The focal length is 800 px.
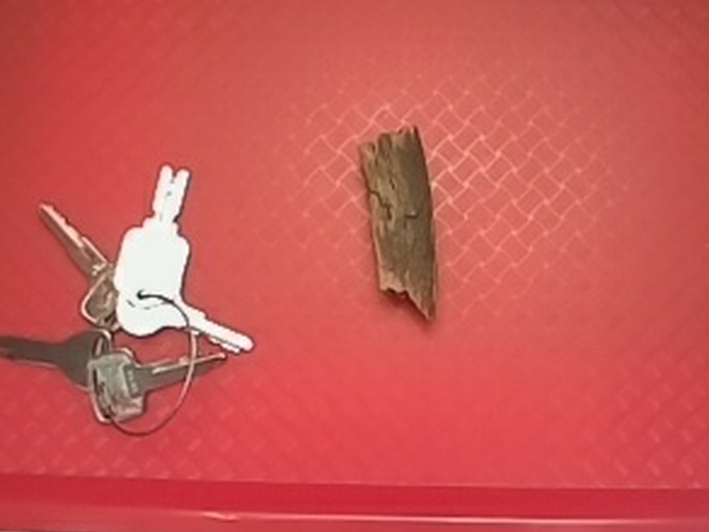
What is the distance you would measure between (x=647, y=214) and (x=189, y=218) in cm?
16.6

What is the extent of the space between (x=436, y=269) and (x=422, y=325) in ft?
0.072

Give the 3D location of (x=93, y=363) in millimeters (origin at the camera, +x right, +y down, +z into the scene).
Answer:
(-94, 35, 288)

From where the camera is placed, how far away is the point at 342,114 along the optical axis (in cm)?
29.6

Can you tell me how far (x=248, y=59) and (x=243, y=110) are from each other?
0.020m

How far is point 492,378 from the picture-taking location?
0.921ft

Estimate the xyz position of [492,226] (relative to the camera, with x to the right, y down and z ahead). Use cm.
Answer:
(4.9, -1.5, 28.8)

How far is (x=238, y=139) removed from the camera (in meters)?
0.297

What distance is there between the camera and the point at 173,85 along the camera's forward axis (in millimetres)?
301

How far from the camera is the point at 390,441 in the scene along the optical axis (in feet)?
0.918

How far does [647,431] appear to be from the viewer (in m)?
0.276

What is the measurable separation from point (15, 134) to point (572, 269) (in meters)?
0.213

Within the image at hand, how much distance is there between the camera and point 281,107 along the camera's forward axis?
298 mm

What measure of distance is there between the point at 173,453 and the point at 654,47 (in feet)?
0.756

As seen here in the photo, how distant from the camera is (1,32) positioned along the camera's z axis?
0.309 metres

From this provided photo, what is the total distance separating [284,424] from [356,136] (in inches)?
4.23

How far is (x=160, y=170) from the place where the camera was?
0.295 m

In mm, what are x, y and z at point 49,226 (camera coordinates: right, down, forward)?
(-113, -15, 296)
